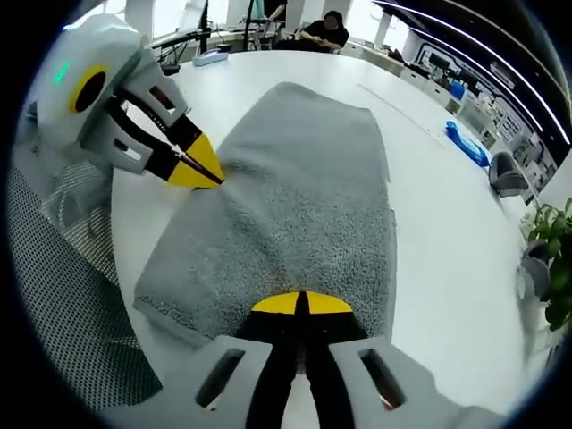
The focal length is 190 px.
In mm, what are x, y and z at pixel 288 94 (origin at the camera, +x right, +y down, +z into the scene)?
(-14, -197, 284)

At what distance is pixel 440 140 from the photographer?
0.335 metres

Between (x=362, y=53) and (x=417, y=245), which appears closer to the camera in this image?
(x=417, y=245)

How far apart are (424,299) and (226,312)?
0.543ft

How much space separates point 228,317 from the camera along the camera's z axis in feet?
0.334

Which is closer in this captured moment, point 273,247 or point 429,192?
point 273,247

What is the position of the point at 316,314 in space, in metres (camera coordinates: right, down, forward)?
(0.009, 0.049, 0.078)

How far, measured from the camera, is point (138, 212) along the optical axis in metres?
0.134

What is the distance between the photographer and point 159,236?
127 mm

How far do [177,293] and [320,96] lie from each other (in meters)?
0.348

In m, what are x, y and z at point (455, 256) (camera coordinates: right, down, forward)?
(0.187, 0.057, 0.158)

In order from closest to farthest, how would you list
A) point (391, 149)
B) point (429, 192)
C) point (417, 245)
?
point (417, 245)
point (429, 192)
point (391, 149)

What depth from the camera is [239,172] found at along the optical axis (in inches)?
6.59

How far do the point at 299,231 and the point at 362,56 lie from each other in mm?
3390

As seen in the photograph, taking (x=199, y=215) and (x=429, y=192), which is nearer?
(x=199, y=215)

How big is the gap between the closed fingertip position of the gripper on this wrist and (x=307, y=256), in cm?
2.1

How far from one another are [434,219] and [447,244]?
0.115 ft

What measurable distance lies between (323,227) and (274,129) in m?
0.139

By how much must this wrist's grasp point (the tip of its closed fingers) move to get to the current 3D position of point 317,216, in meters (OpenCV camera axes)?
(0.006, -0.049, 0.023)

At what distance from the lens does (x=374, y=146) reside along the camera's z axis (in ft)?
0.736

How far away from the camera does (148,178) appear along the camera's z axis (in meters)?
0.156

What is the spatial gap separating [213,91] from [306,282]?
354 millimetres

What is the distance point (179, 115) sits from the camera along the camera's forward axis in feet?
0.350

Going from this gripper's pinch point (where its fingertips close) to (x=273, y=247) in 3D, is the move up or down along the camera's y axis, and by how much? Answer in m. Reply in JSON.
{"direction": "up", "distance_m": 0.028}

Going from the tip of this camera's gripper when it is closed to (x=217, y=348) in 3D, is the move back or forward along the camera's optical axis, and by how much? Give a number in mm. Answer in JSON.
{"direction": "back", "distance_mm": 76}

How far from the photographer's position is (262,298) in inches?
4.46

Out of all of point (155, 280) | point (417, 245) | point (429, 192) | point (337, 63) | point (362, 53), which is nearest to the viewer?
point (155, 280)
